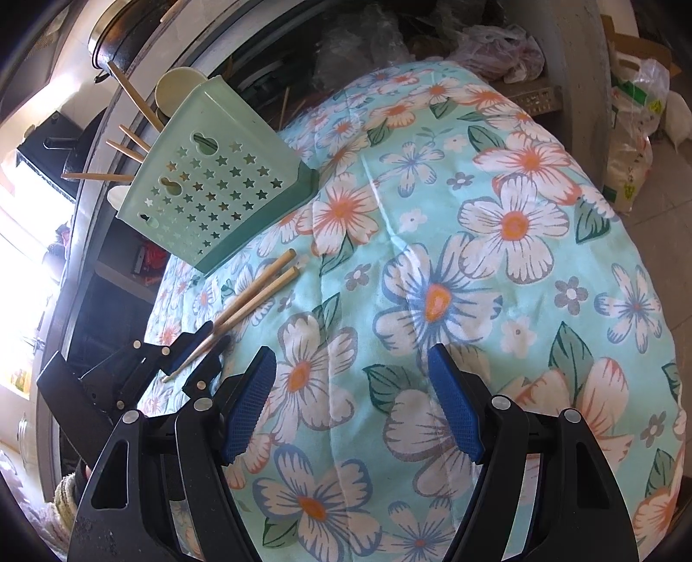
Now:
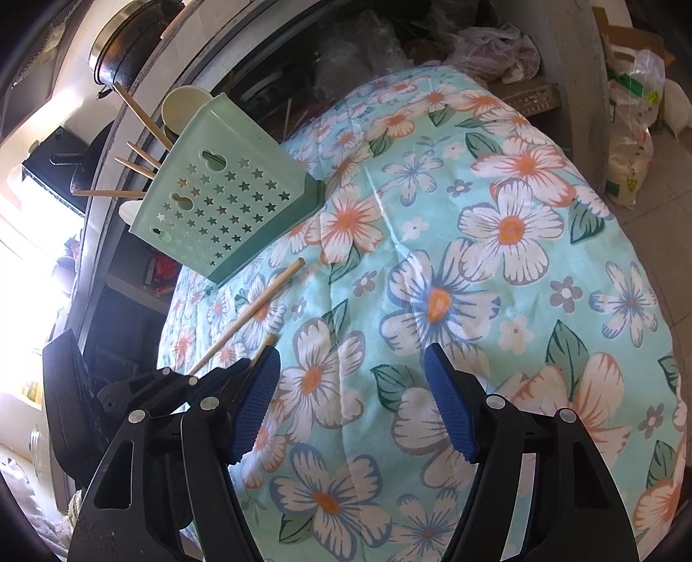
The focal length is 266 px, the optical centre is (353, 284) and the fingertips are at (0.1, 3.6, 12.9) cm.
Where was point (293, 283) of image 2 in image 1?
[282, 274]
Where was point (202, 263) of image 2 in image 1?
[189, 252]
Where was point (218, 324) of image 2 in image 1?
[204, 316]
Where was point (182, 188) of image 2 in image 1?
[171, 172]
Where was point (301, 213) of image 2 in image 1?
[293, 202]
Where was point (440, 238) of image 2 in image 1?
[440, 232]
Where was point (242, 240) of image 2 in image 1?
[231, 228]
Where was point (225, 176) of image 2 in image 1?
[216, 160]
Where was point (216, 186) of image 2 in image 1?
[206, 170]
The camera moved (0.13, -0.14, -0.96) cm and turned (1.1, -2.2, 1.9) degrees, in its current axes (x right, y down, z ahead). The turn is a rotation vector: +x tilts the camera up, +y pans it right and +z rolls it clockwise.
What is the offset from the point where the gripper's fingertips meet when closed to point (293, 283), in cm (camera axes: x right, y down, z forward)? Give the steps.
Match in image 1: (282, 274)
Lens distortion: small
Without the rotation = (282, 274) rotated by (-1.1, 2.2, -1.9) degrees = (293, 281)
Parallax in y = 281 − 283 = -2 px, too small to triangulate
Estimated depth ≈ 19.9 cm
Right of the camera = (x − centre x) × depth ÷ focal length = (293 − 353) × 19.9 ÷ 266 = -4.5 cm
Down from the camera = (y − centre y) × depth ÷ focal length = (283 − 284) × 19.9 ÷ 266 = -0.1 cm
Offset = (right, down, depth) − fingertips = (-4.5, -0.1, 19.9) − (0.1, 3.6, 12.9) = (-4.6, -3.7, 7.0) cm
Is that point where the fingertips would close? no
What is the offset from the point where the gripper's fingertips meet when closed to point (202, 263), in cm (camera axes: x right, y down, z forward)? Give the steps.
Match in image 1: (189, 252)
Lens distortion: too large to triangulate
Estimated depth ≈ 27.1 cm
Right of the camera ≈ -17.4 cm
Down from the camera ≈ -2.4 cm
Offset = (right, down, depth) − fingertips = (-17.4, -2.4, 27.1) − (0.1, 3.6, 12.9) = (-17.5, -6.0, 14.2) cm
Is that point where the fingertips would close? no
